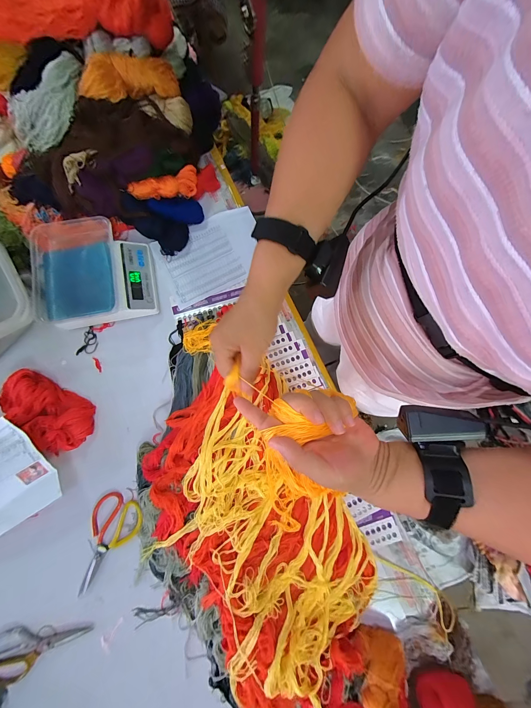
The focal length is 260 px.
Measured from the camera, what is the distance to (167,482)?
1.866 feet

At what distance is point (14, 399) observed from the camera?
0.611 m

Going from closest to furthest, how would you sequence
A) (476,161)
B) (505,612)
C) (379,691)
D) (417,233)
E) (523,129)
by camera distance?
(523,129), (476,161), (417,233), (379,691), (505,612)

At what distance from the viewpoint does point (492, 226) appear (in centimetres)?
17.1

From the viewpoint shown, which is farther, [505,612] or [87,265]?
[505,612]

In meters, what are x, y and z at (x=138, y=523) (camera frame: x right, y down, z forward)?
(-0.284, 0.381, 0.592)

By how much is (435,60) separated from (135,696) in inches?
44.34

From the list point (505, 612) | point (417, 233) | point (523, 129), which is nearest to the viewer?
point (523, 129)

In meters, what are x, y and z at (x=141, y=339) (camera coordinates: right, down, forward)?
(-0.321, -0.038, 0.681)

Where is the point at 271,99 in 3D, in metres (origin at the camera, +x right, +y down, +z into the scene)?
(0.036, -1.579, 1.635)

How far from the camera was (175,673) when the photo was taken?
61.7 centimetres

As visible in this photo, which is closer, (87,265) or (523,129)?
(523,129)

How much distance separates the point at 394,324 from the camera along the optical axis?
296 mm

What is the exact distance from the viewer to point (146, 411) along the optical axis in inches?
25.49

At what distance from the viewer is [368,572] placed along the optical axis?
567mm

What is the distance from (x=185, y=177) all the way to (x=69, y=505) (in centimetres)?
84.6

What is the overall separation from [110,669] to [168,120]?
51.46 inches

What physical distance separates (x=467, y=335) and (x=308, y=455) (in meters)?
0.167

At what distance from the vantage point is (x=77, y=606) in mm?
565

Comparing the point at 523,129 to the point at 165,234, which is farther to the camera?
the point at 165,234

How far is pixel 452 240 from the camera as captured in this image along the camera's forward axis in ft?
0.667

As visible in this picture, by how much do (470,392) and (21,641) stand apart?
0.955m

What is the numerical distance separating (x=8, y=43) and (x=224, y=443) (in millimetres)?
975
